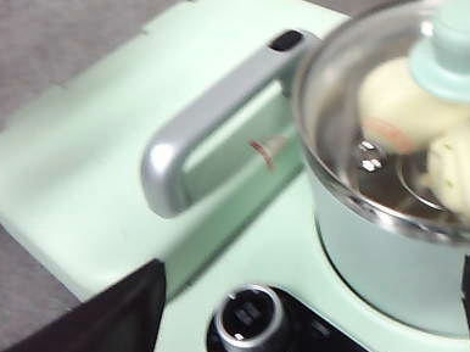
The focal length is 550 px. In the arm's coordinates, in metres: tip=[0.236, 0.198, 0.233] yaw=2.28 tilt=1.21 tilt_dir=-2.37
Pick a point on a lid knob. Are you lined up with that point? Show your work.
Lid knob: pixel (468, 61)
Going straight down, the gripper lands: below the image
Offset right in the image ~ 0.058 m
Offset up in the image ~ 0.119 m
Image right, in the arm's axes = (cos(yaw), sin(yaw)) = (cos(2.28), sin(2.28)) = (-0.651, 0.759)
Image up, in the arm's axes = (-sin(yaw), cos(yaw)) = (-0.759, -0.651)
Move = offset right * image right + offset up * image up = 0.058 * (-0.651, 0.759) + 0.119 * (-0.759, -0.651) = (-0.128, -0.033) m
Target = tip + move = (0.236, 0.198) + (-0.128, -0.033) = (0.108, 0.165) m
Distance to move = sqrt((-0.128)**2 + (-0.033)**2) = 0.132 m
Lined up (within 0.02 m)? 0.132 >= 0.02, so no
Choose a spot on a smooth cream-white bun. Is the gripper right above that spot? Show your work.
Smooth cream-white bun: pixel (401, 116)
Going straight down, the gripper lands: below the image
Offset right in the image ~ 0.033 m
Offset up in the image ~ 0.152 m
Image right, in the arm's axes = (cos(yaw), sin(yaw)) = (cos(2.28), sin(2.28)) = (-0.651, 0.759)
Image up, in the arm's axes = (-sin(yaw), cos(yaw)) = (-0.759, -0.651)
Move = offset right * image right + offset up * image up = 0.033 * (-0.651, 0.759) + 0.152 * (-0.759, -0.651) = (-0.137, -0.074) m
Target = tip + move = (0.236, 0.198) + (-0.137, -0.074) = (0.099, 0.124) m
Distance to move = sqrt((-0.137)**2 + (-0.074)**2) = 0.156 m
Lined up (within 0.02 m)? 0.156 >= 0.02, so no
